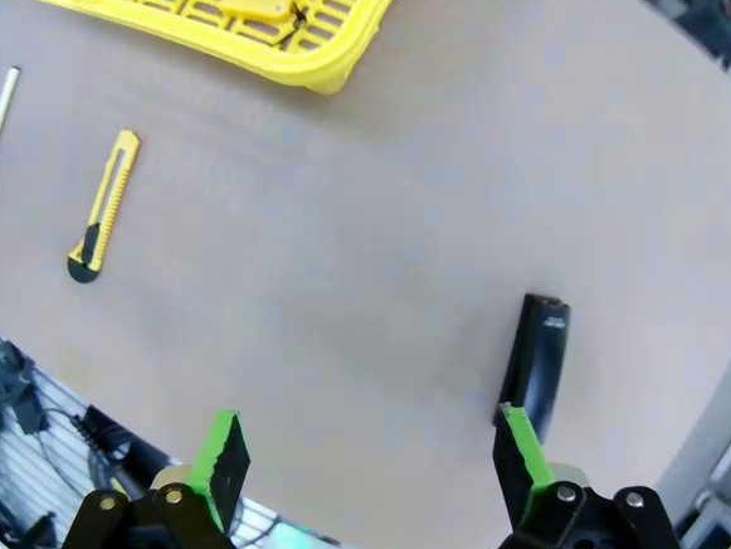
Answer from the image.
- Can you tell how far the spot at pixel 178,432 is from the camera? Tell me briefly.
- About 38.8 centimeters from the camera.
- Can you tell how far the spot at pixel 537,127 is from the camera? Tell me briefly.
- About 34.2 centimeters from the camera.
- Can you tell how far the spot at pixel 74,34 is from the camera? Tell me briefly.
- About 34.0 centimeters from the camera.
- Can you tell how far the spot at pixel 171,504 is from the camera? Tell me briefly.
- About 8.5 centimeters from the camera.
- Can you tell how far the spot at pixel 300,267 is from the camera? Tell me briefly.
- About 36.4 centimeters from the camera.
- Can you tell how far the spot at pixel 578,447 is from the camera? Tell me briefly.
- About 37.9 centimeters from the camera.
